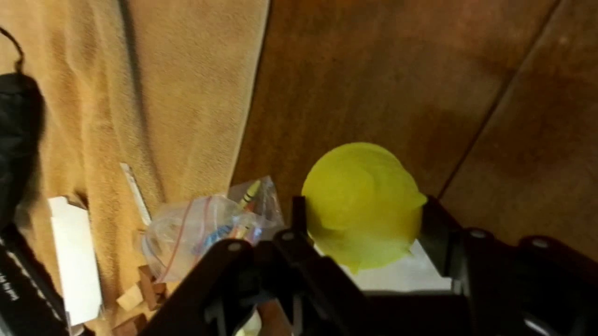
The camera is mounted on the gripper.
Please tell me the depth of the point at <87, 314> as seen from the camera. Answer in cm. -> The camera is 45.9 centimeters from the point at <87, 314>.
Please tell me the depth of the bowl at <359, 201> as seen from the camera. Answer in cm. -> The camera is 14.2 centimeters from the bowl at <359, 201>.
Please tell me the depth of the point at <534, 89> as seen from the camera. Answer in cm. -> The camera is 20.1 centimeters from the point at <534, 89>.
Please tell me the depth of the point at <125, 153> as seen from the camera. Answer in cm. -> The camera is 37.1 centimeters from the point at <125, 153>.
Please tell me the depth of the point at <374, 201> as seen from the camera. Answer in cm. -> The camera is 14.1 centimeters from the point at <374, 201>.
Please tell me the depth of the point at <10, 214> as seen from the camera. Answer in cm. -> The camera is 56.9 centimeters from the point at <10, 214>.
